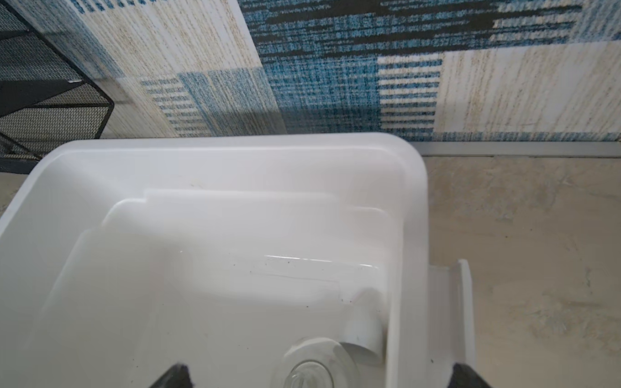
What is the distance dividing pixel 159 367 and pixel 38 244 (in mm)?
167

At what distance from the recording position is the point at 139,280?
0.360 metres

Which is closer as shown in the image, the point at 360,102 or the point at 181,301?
the point at 181,301

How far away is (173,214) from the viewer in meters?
0.336

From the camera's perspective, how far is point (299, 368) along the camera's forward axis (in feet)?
0.978

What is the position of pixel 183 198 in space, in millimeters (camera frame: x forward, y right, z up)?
(307, -123, -5)

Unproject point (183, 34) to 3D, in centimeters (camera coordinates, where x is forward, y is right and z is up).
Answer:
(38.3, -15.0, 17.6)

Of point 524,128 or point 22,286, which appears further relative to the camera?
point 524,128

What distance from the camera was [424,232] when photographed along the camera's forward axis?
165mm

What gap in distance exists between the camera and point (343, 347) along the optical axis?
0.957 ft

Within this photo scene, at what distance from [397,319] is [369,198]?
10.5 centimetres

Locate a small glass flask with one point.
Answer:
(310, 386)

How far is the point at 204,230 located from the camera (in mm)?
351

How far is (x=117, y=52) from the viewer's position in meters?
0.428

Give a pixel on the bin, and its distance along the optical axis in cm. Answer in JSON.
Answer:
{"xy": [218, 145], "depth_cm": 23.8}

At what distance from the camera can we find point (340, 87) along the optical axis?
1.291ft

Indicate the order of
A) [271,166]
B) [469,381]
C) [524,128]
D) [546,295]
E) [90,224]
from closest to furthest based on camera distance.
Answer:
[469,381], [271,166], [546,295], [90,224], [524,128]

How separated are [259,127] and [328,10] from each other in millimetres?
202

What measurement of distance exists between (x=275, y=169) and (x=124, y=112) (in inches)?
16.14
